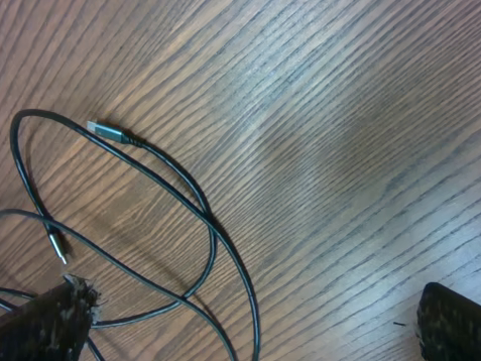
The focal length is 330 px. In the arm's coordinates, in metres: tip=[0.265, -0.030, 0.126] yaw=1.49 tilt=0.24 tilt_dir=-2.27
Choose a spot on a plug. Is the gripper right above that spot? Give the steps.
Plug: pixel (107, 131)
Going straight down, the gripper lands at: (301, 172)
Error right in the image ≈ -0.142 m
Error up in the image ≈ 0.024 m
Image right, in the arm's axes = (cos(yaw), sin(yaw)) = (cos(1.49), sin(1.49)) = (0.081, 0.997)
Image up, in the arm's axes = (-sin(yaw), cos(yaw)) = (-0.997, 0.081)
Move = error right · image right + error up · image up = -0.142 · (0.081, 0.997) + 0.024 · (-0.997, 0.081) = (-0.035, -0.140) m
Goal = tip + move = (0.265, -0.030) + (-0.035, -0.140) = (0.230, -0.170) m
Distance to move = √((-0.035)² + (-0.140)²) = 0.144 m
Lined up (within 0.02 m)? 0.144 ≥ 0.02, so no
